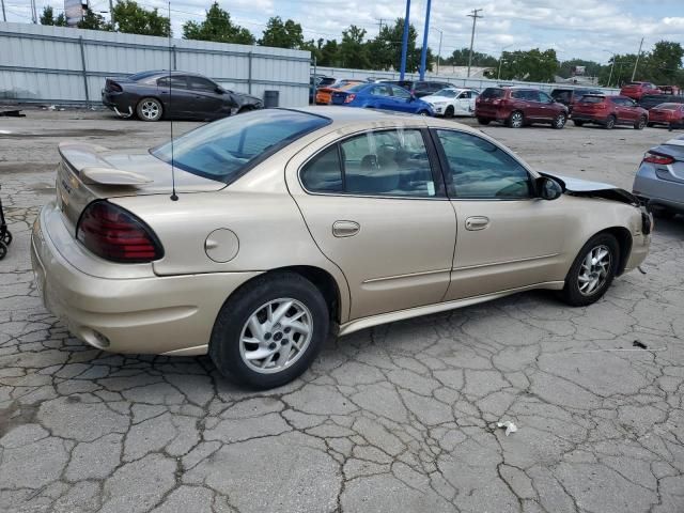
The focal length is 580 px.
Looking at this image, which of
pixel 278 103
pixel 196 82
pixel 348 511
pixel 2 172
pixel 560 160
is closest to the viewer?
pixel 348 511

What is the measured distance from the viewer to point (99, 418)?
2.89m

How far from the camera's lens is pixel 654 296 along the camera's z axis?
5320 millimetres

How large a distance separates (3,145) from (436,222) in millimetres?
9974

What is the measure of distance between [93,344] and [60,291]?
1.01 feet

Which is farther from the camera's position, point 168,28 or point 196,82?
point 196,82

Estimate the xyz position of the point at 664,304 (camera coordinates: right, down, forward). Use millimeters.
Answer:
(2869, 423, 5137)

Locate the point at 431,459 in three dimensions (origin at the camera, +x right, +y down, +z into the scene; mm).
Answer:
(432, 981, 2795)

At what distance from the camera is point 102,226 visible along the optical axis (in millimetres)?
2711

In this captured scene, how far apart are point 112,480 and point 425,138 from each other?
2620 mm

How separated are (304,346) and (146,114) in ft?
48.6

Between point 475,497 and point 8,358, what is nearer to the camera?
point 475,497

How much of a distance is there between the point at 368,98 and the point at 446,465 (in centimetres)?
1881

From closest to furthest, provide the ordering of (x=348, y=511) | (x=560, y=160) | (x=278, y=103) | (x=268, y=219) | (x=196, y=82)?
(x=348, y=511) → (x=268, y=219) → (x=560, y=160) → (x=196, y=82) → (x=278, y=103)

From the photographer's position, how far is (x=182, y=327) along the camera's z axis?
2.84m

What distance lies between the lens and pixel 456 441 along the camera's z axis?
9.64 ft

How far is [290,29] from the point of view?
57.0 m

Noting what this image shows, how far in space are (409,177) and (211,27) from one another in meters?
52.2

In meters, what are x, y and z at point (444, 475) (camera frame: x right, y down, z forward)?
(0.48, 1.02, 2.69)

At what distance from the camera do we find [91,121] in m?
16.0

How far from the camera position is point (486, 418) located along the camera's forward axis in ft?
10.4

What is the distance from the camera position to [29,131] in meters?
12.9

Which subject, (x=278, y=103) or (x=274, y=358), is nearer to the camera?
(x=274, y=358)
